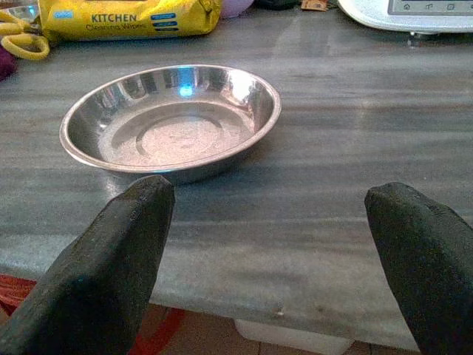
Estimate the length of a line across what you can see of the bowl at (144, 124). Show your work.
Physical size ≈ 14.6 cm
Endpoints: (61, 124), (273, 124)
Size in pixels = 273 - 61 = 212 px
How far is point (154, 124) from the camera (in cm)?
25.5
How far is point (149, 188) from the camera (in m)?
0.087
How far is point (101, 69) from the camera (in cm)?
37.3
